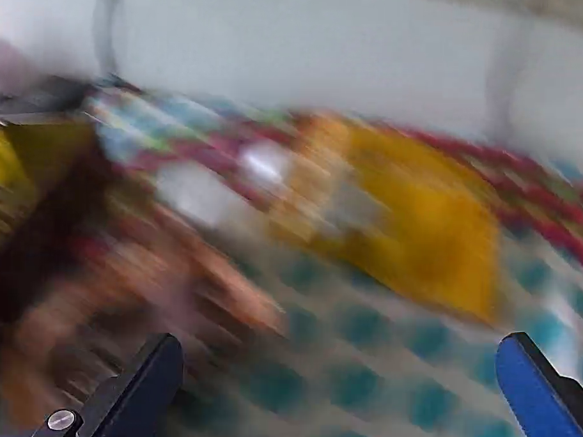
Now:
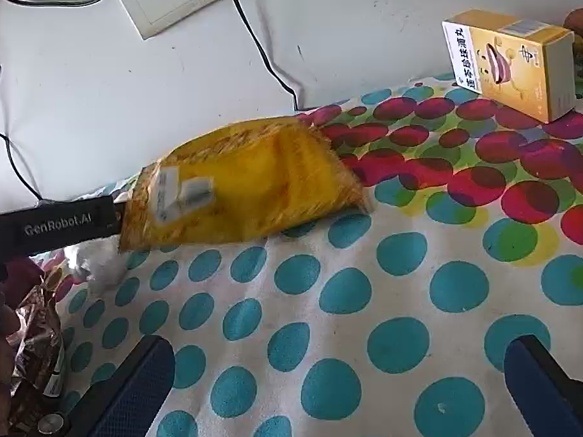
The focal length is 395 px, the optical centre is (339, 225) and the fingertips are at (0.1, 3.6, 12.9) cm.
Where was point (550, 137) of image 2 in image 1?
out of view
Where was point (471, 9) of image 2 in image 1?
out of view
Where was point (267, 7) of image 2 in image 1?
[536, 43]
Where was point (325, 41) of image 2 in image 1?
[556, 103]
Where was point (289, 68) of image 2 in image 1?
[513, 103]
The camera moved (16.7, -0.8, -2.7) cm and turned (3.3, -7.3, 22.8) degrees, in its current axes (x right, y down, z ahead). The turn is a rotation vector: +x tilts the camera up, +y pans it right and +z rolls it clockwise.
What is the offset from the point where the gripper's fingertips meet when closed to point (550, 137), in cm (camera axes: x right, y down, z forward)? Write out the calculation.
Match in image 1: out of view, so can't triangulate
Estimated depth ≈ 19.2 cm
Right of the camera ≈ 11.6 cm
Down from the camera ≈ -4.8 cm
Offset = (right, down, depth) − fingertips = (11.6, -4.8, 19.2) − (0.1, 3.6, 12.9) = (11.5, -8.4, 6.3) cm
Between the fingers? no
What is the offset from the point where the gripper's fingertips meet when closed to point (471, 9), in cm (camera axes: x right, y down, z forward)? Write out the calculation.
Match in image 1: out of view, so can't triangulate
Estimated depth ≈ 24.8 cm
Right of the camera ≈ 9.7 cm
Down from the camera ≈ -15.9 cm
Offset = (right, down, depth) − fingertips = (9.7, -15.9, 24.8) − (0.1, 3.6, 12.9) = (9.6, -19.5, 11.9) cm
Between the fingers? no
